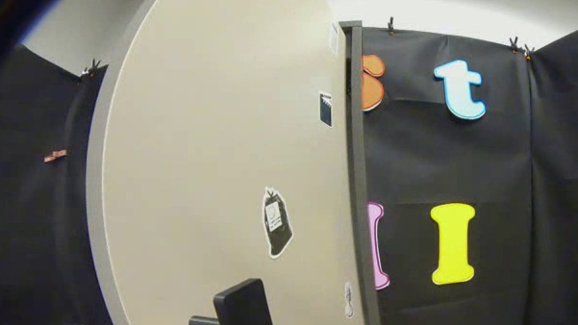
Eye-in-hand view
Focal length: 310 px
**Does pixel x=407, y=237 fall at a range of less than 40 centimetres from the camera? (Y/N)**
N

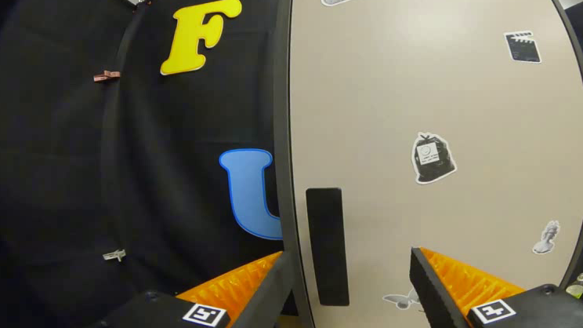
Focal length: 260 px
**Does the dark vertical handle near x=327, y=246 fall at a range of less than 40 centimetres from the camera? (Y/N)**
Y

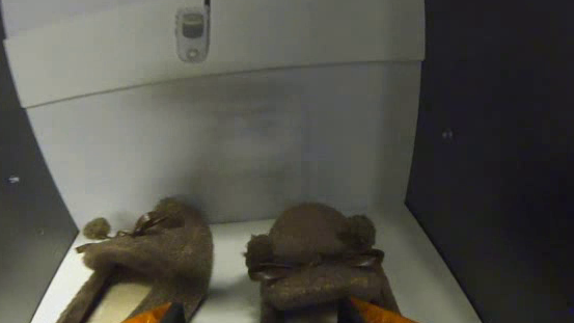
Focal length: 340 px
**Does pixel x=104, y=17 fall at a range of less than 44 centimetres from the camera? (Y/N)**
Y

